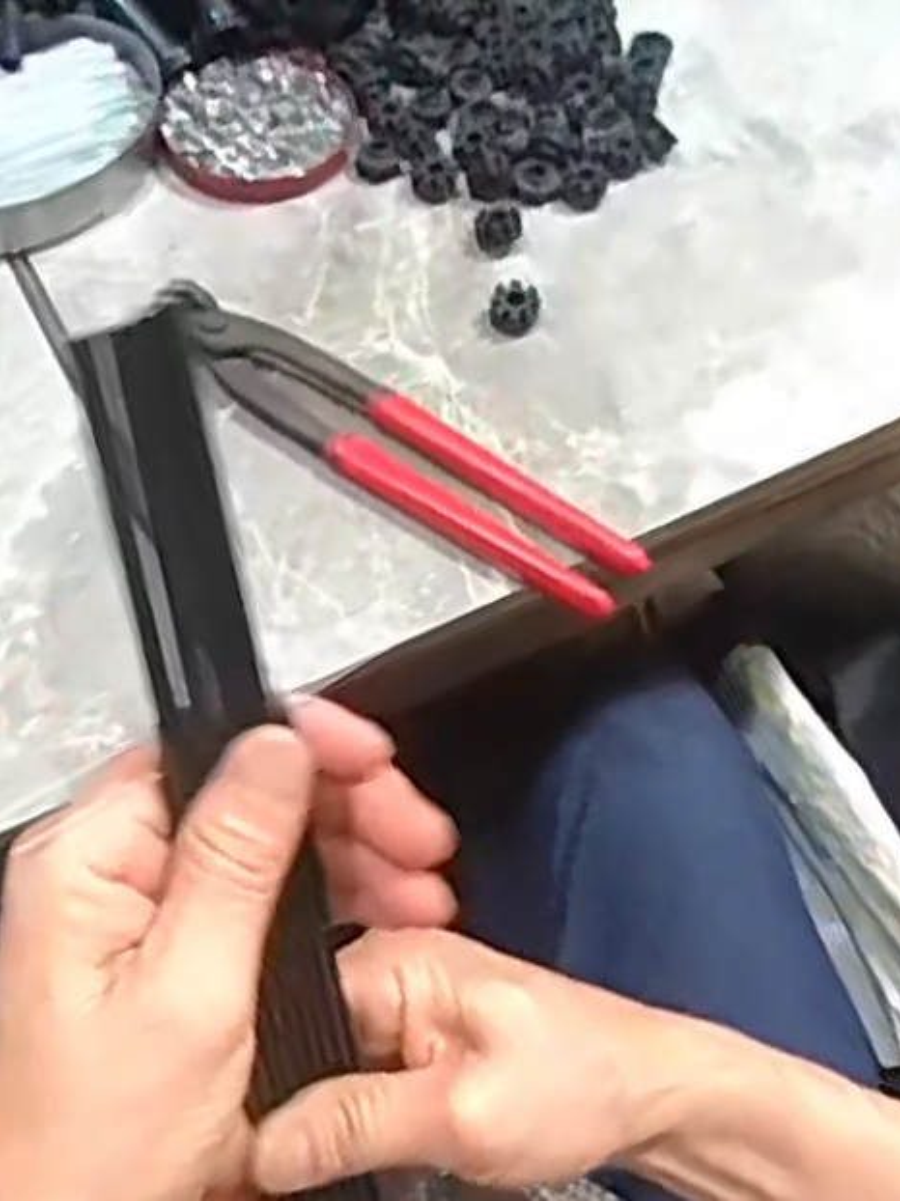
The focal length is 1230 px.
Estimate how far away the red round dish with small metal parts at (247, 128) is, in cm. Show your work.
Edges: (158, 128), (360, 128)
Actual span across the line of sight ≈ 8.6 cm
Span in the image = 360 − 158 = 202 px
Depth = focal length × actual span / span in the image = 1230 × 8.6 / 202 = 52.4 cm
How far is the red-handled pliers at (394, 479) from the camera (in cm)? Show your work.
Edges: (162, 287), (626, 575)
Actual span across the line of sight ≈ 19.5 cm
Span in the image = √((626 − 162)² + (575 − 287)²) = 546 px
Depth = focal length × actual span / span in the image = 1230 × 19.5 / 546 = 43.9 cm
